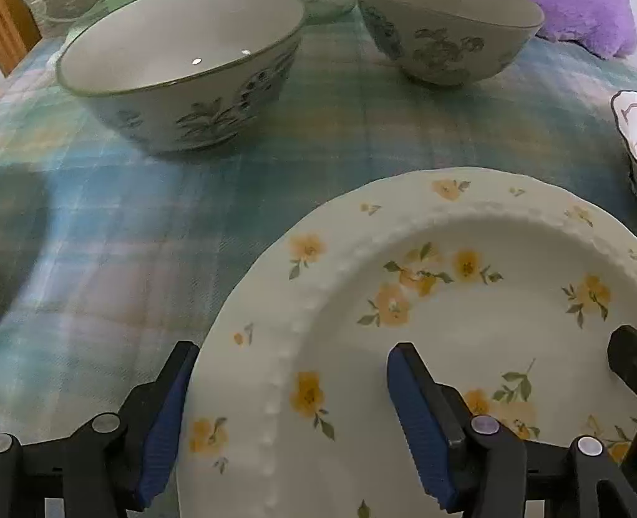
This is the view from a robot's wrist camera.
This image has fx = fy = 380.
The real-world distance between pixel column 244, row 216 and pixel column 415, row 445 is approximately 12.3 cm.
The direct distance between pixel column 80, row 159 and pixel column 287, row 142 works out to 12.8 cm.
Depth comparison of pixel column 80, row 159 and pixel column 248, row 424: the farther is pixel column 80, row 159.
